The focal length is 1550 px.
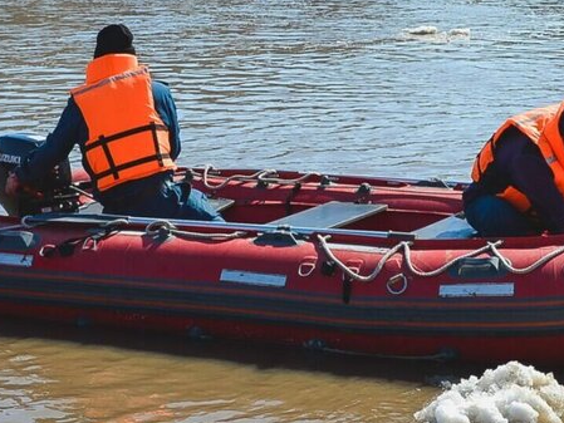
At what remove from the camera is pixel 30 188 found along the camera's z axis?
793 cm

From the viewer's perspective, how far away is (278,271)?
6908 mm

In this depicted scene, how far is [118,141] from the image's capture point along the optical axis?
750cm

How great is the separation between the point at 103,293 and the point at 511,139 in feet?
6.59

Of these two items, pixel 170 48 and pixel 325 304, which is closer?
pixel 325 304

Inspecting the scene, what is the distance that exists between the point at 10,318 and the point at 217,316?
115 centimetres

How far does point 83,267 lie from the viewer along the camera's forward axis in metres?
7.25

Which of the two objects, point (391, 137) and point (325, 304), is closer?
point (325, 304)

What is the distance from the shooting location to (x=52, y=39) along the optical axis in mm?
18488

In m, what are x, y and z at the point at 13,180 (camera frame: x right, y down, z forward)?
(-1.36, -0.16, 7.84)

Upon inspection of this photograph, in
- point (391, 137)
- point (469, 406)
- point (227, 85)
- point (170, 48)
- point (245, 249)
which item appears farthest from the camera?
point (170, 48)

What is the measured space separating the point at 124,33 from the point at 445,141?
4.83 m

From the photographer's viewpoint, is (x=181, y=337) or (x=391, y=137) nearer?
(x=181, y=337)

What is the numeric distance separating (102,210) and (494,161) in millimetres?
2109

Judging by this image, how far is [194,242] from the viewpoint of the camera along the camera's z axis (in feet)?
23.6

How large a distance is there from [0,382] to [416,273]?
1845mm

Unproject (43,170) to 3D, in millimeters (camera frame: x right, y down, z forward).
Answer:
(-1171, -203, 7607)

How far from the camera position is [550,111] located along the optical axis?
22.5 feet

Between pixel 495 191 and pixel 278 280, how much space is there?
109 centimetres

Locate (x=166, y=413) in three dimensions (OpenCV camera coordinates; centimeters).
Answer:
(-46, 81, 620)

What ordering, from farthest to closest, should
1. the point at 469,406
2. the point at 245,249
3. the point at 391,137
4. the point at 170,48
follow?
the point at 170,48 → the point at 391,137 → the point at 245,249 → the point at 469,406

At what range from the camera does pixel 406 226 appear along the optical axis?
8.02 metres

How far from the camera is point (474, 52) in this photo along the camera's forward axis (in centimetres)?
1732
